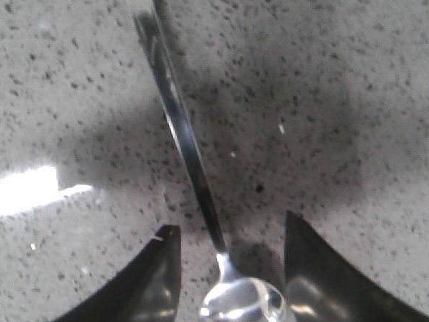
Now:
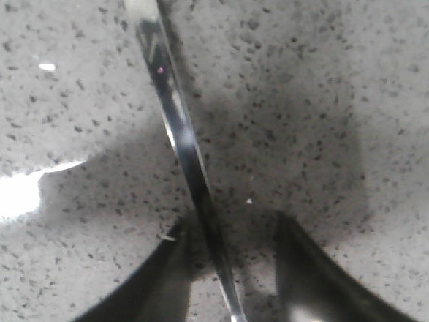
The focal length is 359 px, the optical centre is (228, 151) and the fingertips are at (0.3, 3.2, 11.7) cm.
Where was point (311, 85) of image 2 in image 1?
[285, 43]
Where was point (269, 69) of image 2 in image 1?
[246, 28]
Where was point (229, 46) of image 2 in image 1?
[209, 6]
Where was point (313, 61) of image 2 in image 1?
[286, 20]
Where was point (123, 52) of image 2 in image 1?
[113, 12]
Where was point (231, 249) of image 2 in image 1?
[217, 200]
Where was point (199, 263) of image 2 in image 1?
[189, 213]
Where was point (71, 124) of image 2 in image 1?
[68, 80]
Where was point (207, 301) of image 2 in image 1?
[197, 249]
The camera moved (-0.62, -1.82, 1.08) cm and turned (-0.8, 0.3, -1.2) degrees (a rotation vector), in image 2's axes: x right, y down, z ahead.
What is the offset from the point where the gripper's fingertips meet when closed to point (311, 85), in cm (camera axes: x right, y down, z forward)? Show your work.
In image 1: (285, 43)
Lens distortion: small
Without the rotation = (285, 43) rotated by (0.8, -0.3, 1.2) degrees = (286, 39)
Parallax in y = 39 - 85 = -46 px
Pixels from centre = 39 - 151 = -112 px
Depth = (focal length * move down - pixels from centre * move ahead) / parallax = (359 * (-1.82) - (-112) * 1.08) / (-46) = (-653.38 - (-120.96)) / (-46) = -532.42 / (-46) = 11.6 cm
Right of the camera = (x - centre x) * depth / focal length = (311 - 228) * 11.6 / 359 = 2.7 cm
Down from the camera = (y - centre y) * depth / focal length = (85 - 151) * 11.6 / 359 = -2.1 cm
Offset = (right, down, depth) - fingertips = (2.7, -2.1, 11.6) - (0.3, 3.2, 11.7) = (2.4, -5.3, -0.1) cm
Would closing now pinch that exact spot? no
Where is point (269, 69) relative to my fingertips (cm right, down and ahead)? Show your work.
In image 1: (246, 28)
Lens distortion: small
Without the rotation = (246, 28) rotated by (0.8, -0.3, 1.2) degrees = (247, 23)
Parallax in y = 23 - 69 = -46 px
Pixels from centre = 23 - 151 = -128 px
Depth = (focal length * move down - pixels from centre * move ahead) / parallax = (359 * (-1.82) - (-128) * 1.08) / (-46) = (-653.38 - (-138.24)) / (-46) = -515.14 / (-46) = 11.2 cm
Right of the camera = (x - centre x) * depth / focal length = (269 - 228) * 11.2 / 359 = 1.3 cm
Down from the camera = (y - centre y) * depth / focal length = (69 - 151) * 11.2 / 359 = -2.6 cm
Offset = (right, down, depth) - fingertips = (1.3, -2.6, 11.2) - (0.3, 3.2, 11.7) = (1.0, -5.8, -0.5) cm
Would closing now pinch that exact spot? no
